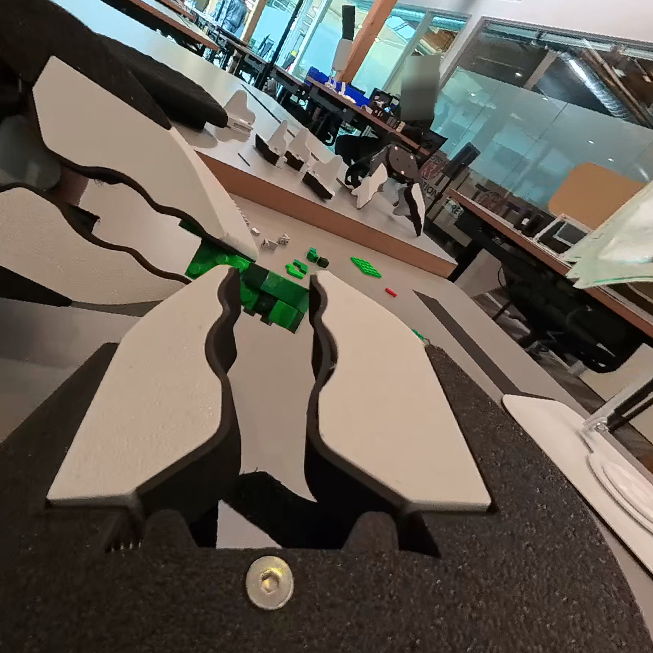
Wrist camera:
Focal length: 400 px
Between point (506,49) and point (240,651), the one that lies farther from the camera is point (506,49).
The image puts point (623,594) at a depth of 6 centimetres.
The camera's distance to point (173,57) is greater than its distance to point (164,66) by 42 centimetres.
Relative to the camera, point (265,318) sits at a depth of 14 centimetres.
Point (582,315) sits 165 centimetres from the camera.
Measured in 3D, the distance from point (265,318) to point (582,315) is 179 centimetres.
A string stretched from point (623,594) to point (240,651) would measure 5 centimetres.
